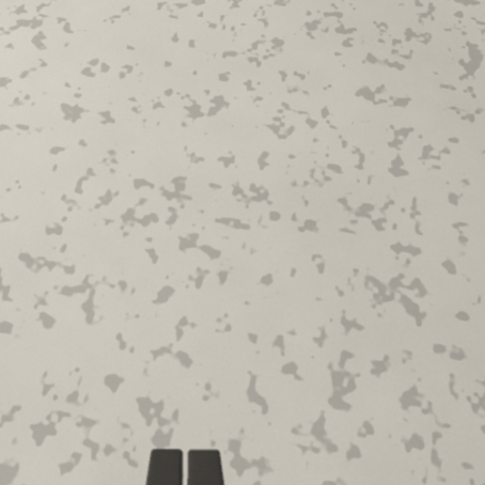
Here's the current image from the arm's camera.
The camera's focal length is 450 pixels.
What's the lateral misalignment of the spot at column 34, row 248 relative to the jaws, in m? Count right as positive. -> -0.056
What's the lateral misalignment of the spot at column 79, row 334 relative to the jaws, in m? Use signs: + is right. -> -0.037
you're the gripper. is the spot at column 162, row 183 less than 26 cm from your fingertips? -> Yes.
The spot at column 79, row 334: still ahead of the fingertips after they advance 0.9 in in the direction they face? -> Yes.
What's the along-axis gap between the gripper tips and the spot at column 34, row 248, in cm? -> 6.9
